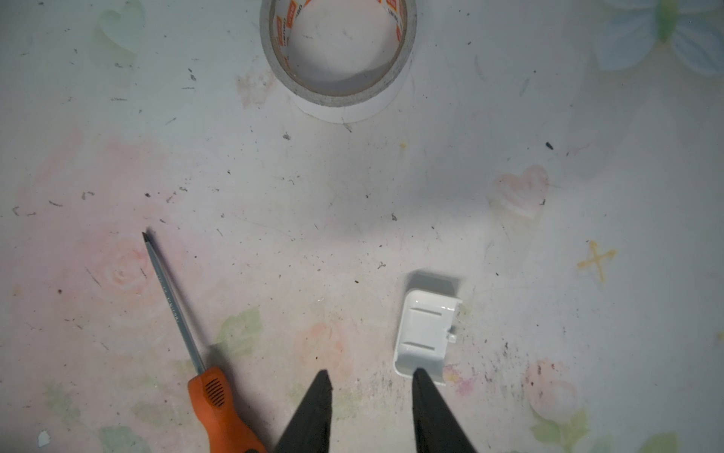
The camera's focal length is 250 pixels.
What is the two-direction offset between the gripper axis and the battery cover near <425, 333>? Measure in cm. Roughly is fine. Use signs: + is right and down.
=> [+4, +5]
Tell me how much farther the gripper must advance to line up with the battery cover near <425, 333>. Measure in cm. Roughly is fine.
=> 7
